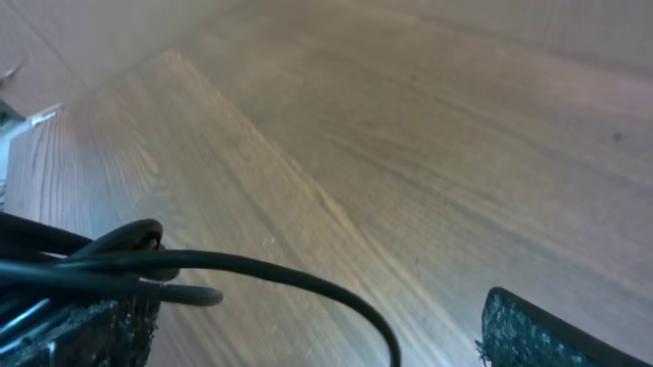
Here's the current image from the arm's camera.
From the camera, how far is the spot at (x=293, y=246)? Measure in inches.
14.5
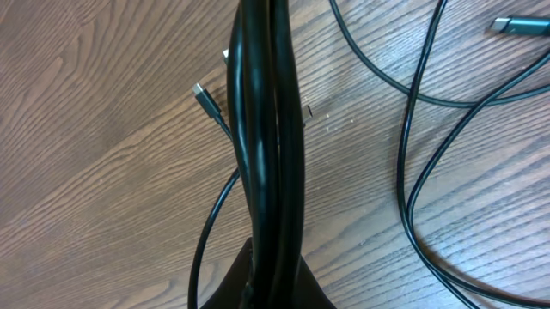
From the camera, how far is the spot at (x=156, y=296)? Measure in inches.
12.9
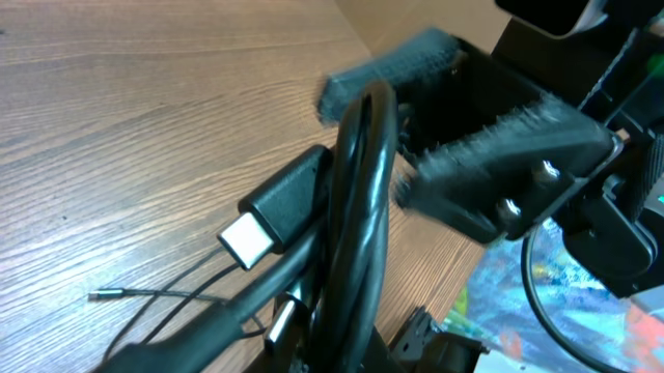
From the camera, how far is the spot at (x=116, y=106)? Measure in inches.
17.6
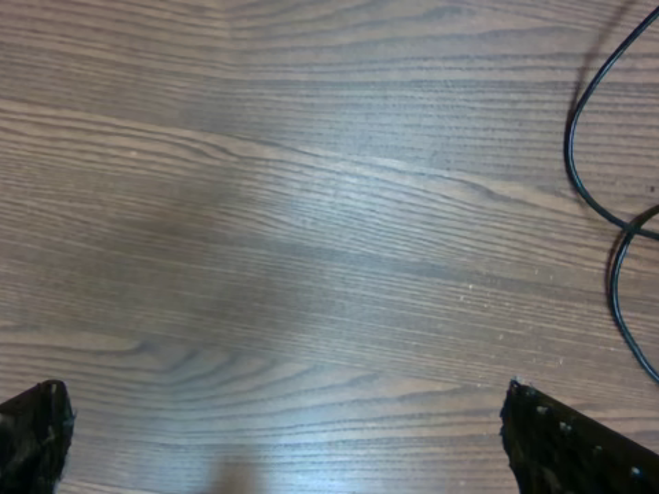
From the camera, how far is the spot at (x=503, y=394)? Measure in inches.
14.4
